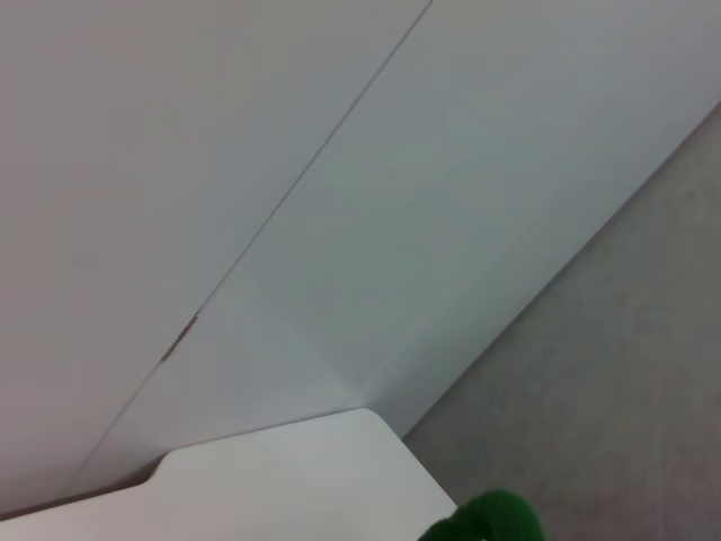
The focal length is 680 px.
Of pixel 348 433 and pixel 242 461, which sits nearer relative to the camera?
pixel 242 461

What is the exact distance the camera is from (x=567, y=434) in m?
1.100

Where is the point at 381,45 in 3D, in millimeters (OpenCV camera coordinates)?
(16, -130, 394)

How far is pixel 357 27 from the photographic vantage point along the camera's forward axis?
0.371 m

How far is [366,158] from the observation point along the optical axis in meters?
0.468

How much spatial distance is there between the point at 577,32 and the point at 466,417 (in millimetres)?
779

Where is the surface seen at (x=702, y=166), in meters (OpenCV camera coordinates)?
(0.505, -0.155, 1.003)

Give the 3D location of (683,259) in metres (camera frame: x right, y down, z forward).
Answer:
(0.484, -0.020, 1.016)

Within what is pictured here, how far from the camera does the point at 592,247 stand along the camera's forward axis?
108.0 centimetres

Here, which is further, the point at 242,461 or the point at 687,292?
the point at 687,292

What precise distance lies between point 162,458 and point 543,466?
0.724 meters

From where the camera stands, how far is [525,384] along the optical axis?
1.134 metres

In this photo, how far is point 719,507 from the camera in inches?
38.96

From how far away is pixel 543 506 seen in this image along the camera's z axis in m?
1.119

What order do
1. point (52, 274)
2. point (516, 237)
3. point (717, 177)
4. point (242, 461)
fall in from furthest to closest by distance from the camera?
point (717, 177) > point (516, 237) > point (242, 461) > point (52, 274)

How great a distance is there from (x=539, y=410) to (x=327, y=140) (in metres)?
0.827

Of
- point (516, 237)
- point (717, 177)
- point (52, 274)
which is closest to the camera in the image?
point (52, 274)

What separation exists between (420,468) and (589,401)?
0.357m

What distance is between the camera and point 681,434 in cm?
101.4

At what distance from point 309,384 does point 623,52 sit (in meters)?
0.436

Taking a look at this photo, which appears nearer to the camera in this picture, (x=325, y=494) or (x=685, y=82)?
(x=325, y=494)

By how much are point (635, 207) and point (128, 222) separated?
881 millimetres

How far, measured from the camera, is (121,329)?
0.423 meters
